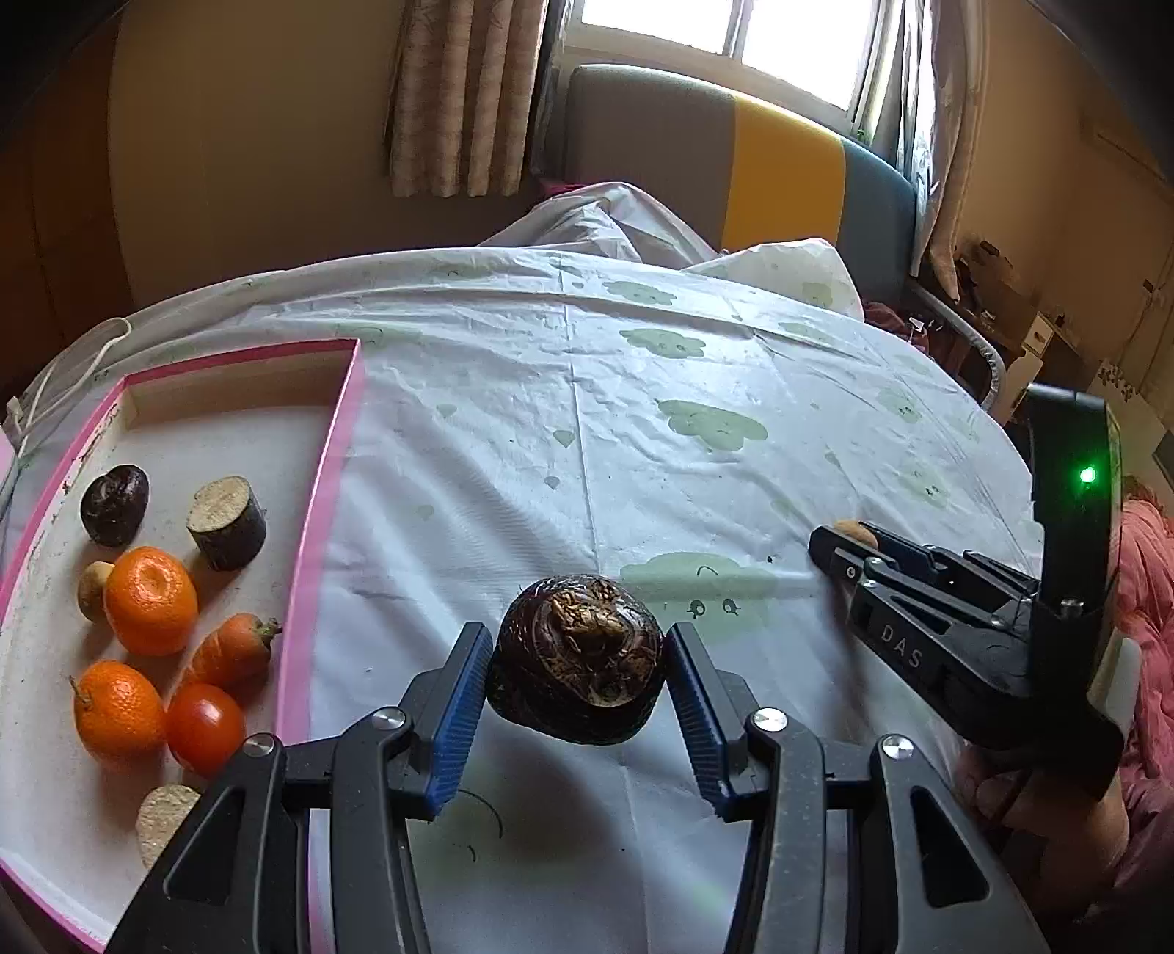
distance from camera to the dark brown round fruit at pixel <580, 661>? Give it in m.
0.101 m
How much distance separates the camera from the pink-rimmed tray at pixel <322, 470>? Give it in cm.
15.1 cm
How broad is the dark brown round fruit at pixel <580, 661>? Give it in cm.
4.3 cm
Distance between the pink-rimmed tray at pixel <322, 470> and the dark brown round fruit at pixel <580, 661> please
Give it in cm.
12.0 cm
